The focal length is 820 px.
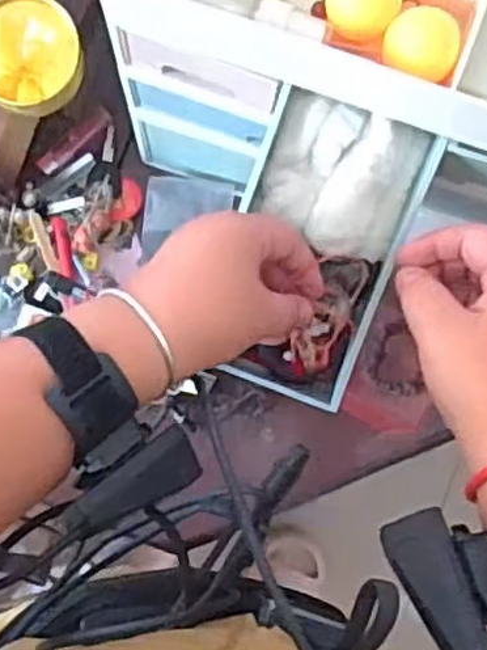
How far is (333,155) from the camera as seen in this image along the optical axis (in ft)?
1.646

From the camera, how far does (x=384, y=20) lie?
0.449 meters

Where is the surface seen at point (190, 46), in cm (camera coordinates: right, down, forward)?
(-3.3, -16.8, 50.6)

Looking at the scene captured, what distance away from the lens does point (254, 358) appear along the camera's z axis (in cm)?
51.7

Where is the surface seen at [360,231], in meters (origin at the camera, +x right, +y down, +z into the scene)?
(0.068, -0.055, 0.502)

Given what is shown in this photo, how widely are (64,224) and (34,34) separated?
0.530ft

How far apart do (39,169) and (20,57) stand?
128 millimetres

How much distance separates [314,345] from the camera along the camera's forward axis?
51.7cm

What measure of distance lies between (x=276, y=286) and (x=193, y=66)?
0.151 metres

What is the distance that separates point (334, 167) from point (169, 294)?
0.522 feet

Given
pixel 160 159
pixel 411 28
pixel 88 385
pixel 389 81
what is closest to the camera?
pixel 88 385

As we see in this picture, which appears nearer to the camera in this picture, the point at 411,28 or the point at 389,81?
the point at 411,28

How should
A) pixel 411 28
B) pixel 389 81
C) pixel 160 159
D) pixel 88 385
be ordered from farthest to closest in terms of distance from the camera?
pixel 160 159 > pixel 389 81 > pixel 411 28 > pixel 88 385

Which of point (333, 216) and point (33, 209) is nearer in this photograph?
point (333, 216)

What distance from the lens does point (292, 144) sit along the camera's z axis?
50.0cm

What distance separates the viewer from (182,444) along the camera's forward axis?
41.1cm

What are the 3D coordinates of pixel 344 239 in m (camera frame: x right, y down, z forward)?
(0.059, -0.051, 0.502)

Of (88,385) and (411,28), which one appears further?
(411,28)

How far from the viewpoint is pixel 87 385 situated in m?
0.364

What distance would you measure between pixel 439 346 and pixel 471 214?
0.614ft

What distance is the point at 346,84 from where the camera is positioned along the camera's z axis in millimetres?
492

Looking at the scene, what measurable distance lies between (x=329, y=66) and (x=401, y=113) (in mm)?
50

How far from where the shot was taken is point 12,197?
71.5cm
